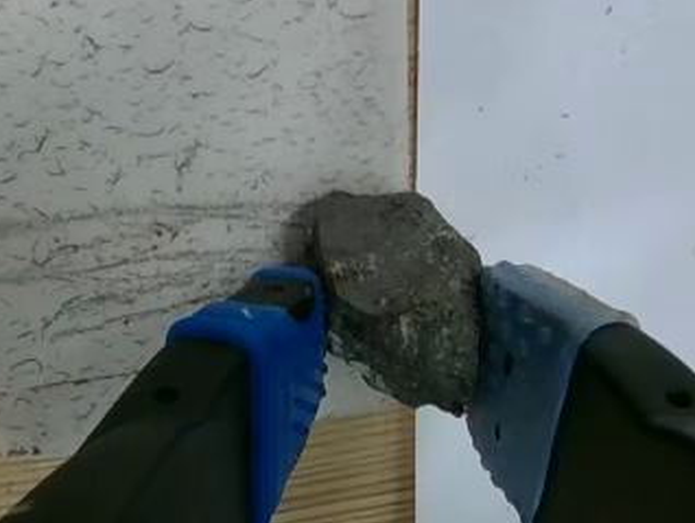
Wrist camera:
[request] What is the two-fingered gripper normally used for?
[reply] It is used for grasping and holding objects.
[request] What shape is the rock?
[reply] It is an irregular, roughly rounded lump with angular edges.
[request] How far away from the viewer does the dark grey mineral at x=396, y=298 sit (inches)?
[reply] The camera is separated from the dark grey mineral at x=396, y=298 by 4.7 in.
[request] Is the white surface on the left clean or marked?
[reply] Marked with dark streaks and specks
